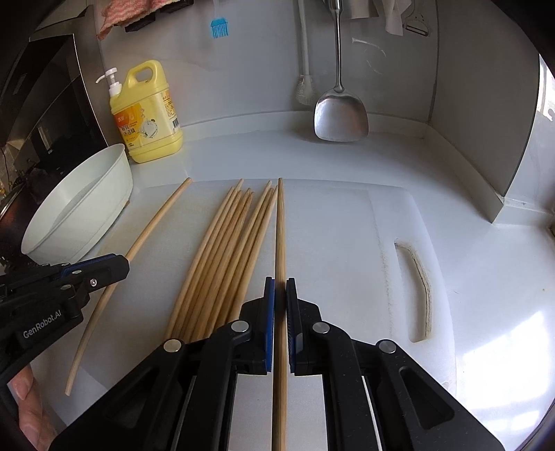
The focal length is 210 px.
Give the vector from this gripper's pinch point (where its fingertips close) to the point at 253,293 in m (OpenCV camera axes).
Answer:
(-0.021, 0.008, 0.033)

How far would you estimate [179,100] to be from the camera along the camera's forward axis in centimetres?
36.4

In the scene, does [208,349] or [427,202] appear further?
[427,202]

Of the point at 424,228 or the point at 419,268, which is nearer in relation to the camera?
the point at 419,268

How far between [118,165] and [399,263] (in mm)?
388

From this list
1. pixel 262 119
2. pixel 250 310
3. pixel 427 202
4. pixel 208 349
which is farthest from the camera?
pixel 262 119

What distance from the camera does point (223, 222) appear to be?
211mm

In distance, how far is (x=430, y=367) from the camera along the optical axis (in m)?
0.10

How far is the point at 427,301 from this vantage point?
0.463ft

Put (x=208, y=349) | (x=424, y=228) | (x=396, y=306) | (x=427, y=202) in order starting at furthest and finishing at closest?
(x=427, y=202)
(x=424, y=228)
(x=396, y=306)
(x=208, y=349)

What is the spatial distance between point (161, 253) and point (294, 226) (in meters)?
0.14

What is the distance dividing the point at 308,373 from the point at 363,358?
2.1cm

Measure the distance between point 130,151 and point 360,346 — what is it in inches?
20.56

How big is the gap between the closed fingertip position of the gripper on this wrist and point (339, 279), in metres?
0.06

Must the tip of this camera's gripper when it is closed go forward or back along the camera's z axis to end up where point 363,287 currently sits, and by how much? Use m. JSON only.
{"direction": "forward", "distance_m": 0.028}

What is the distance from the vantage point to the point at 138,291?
6.71 inches

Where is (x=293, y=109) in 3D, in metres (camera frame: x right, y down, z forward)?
(0.030, -0.260, 0.380)

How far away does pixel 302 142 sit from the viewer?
1.151 feet

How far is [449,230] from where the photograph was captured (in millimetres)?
195

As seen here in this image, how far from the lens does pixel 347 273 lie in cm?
16.7

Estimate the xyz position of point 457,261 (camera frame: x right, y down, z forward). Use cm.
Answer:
(19.0, 2.6, 16.8)

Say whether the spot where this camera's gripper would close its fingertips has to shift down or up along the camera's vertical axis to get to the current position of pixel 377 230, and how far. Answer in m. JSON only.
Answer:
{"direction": "up", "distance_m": 0.042}

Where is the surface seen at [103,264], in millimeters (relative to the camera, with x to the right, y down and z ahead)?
(-120, 19, 108)

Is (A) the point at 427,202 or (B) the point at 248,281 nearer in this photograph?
(B) the point at 248,281

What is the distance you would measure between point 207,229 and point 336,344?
0.17 m

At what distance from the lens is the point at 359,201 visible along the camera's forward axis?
0.726ft

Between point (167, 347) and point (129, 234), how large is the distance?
22.8 cm
